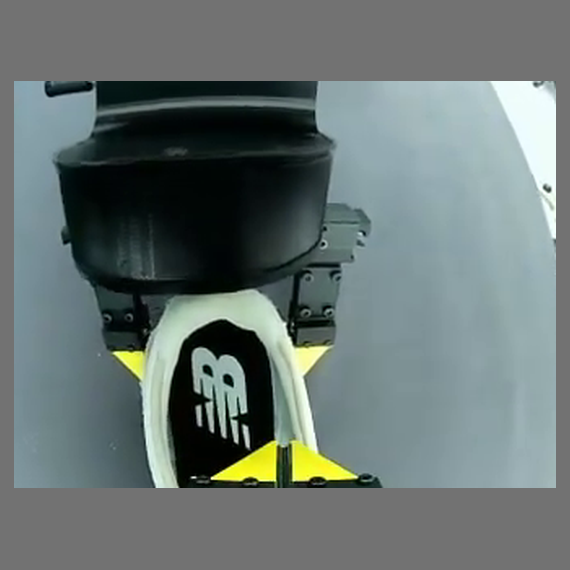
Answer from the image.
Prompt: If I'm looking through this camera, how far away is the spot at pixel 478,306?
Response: 28.5 cm

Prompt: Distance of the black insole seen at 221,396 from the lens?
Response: 18.0 cm

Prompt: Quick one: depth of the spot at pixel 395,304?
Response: 26.3 cm

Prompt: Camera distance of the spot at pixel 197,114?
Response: 8.8 cm

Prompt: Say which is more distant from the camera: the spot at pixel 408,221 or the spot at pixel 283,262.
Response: the spot at pixel 408,221

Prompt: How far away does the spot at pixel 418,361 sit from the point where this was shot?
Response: 25.7 cm

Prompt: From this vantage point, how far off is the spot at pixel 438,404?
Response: 25.4 cm

